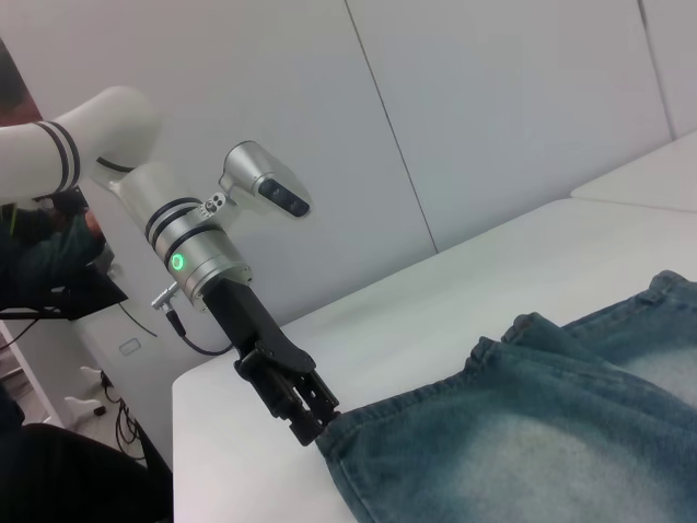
**From where the camera sits, does the shorts at [523, 448] lie nearer than point [257, 432]? Reply YES or NO.**
YES.

**From where the camera sits, does point [497, 274] lie nearer than point [138, 385]? Reply YES or NO.**
YES.

**From where the camera sits, does point [672, 367] lie nearer than point [80, 39]? Reply YES or NO.**
YES.

**From where the camera sits, does point [523, 432] lie nearer than point [157, 222]? Reply YES or NO.**
YES.

